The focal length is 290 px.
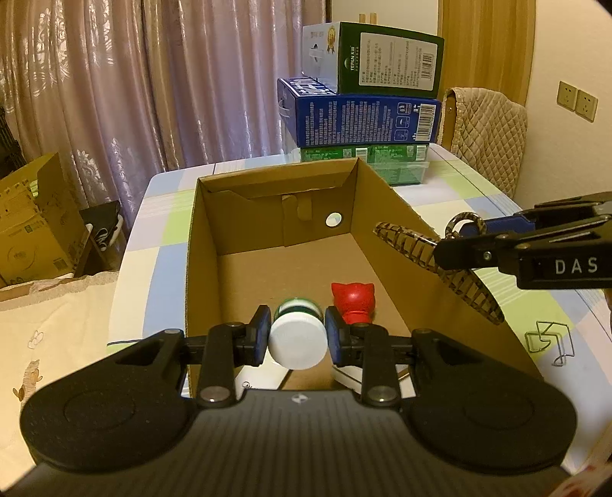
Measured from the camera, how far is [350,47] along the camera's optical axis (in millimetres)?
366

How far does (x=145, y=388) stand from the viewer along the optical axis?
56mm

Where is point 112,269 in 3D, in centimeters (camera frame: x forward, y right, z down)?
(120.7, -93.7, 13.3)

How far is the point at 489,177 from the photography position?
0.801 metres

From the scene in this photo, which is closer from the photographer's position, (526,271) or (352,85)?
(526,271)

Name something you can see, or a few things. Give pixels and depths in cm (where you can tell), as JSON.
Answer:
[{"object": "open cardboard box", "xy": [203, 249]}, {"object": "green label", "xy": [297, 346], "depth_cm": 13.0}, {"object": "red cat-shaped toy", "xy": [354, 302], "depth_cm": 30.0}, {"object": "wire clip", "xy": [547, 342]}, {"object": "chair", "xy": [486, 134], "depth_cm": 70.0}]

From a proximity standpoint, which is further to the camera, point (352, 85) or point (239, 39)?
point (239, 39)

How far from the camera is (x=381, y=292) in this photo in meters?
0.353

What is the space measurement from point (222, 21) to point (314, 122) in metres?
1.084

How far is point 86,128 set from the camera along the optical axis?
3.585 feet

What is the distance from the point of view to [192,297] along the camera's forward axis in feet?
0.668

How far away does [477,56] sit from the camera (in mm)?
591

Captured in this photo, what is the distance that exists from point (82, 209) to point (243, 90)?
1.187m

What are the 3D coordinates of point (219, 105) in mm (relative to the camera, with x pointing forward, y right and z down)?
(1276, -403, -689)

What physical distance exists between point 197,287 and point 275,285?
0.149 meters

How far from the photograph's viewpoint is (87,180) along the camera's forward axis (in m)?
1.272

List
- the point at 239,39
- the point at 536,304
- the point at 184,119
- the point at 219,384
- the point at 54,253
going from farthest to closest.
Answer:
the point at 184,119 → the point at 239,39 → the point at 54,253 → the point at 536,304 → the point at 219,384

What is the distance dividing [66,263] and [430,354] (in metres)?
1.136
